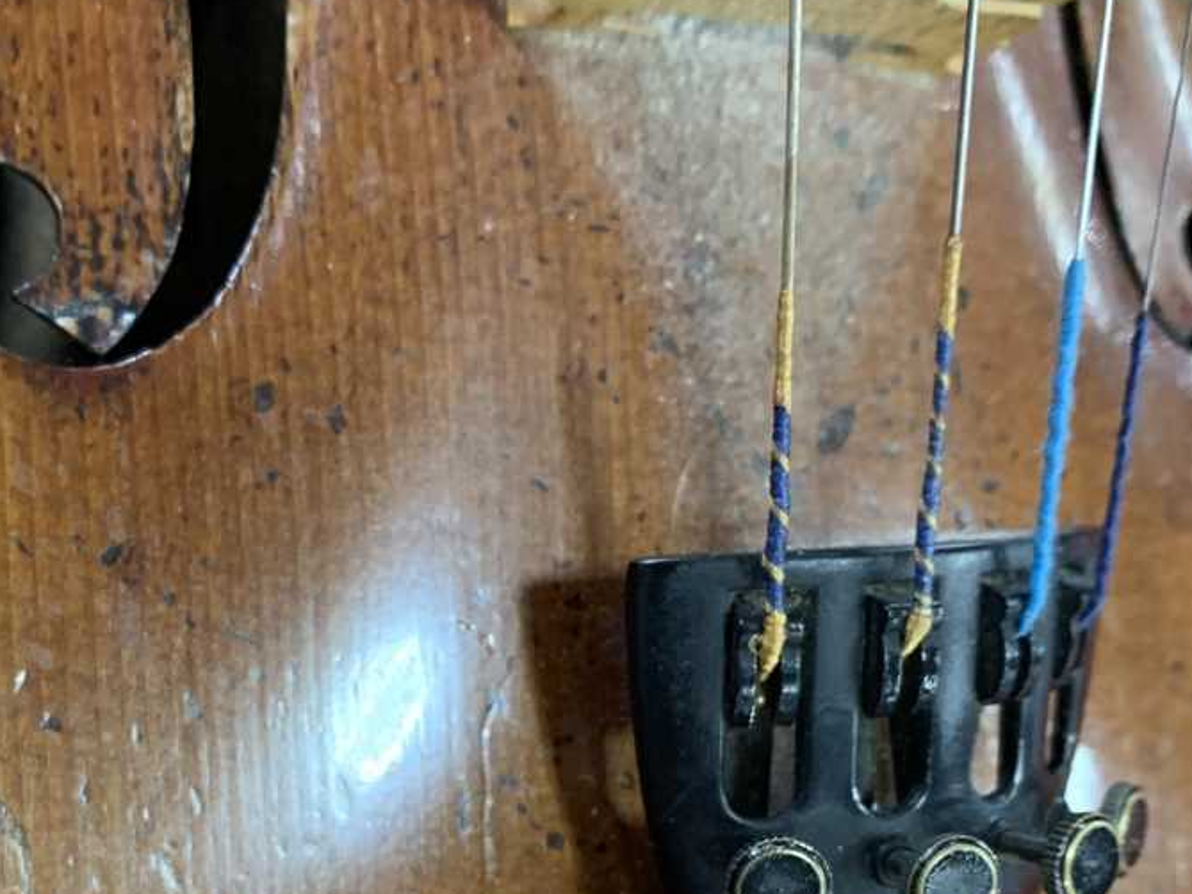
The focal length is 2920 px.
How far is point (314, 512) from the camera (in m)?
0.195
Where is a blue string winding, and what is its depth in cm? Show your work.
Location: (1057, 446)
Edges: (1032, 633), (1080, 255)
Span in the image = √((1080 − 1032)² + (633 − 255)²) = 381 px
Physical span ≈ 2.7 cm
Depth = focal length × physical span ÷ span in the image = 2920 × 2.7 ÷ 381 = 20.7 cm
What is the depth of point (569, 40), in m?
0.205
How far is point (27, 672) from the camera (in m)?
0.188
